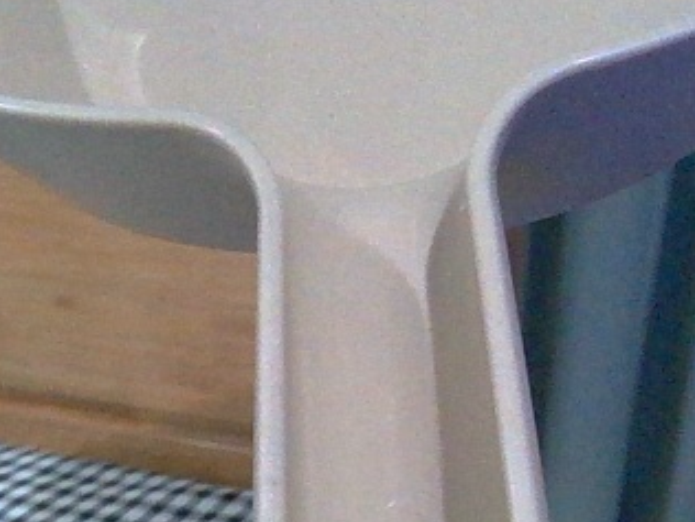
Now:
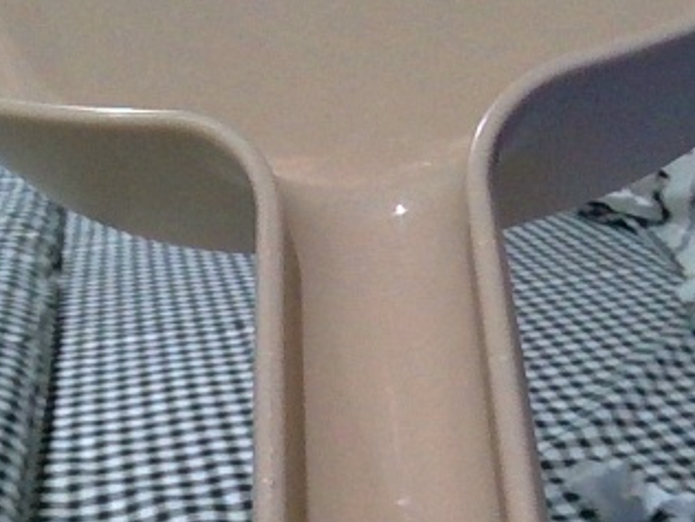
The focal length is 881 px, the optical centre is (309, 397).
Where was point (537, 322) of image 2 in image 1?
hidden
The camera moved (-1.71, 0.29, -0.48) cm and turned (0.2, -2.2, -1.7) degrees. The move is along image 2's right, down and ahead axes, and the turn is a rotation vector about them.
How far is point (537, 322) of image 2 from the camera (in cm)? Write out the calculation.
In image 1: hidden, so can't triangulate
Estimated depth: about 91.2 cm
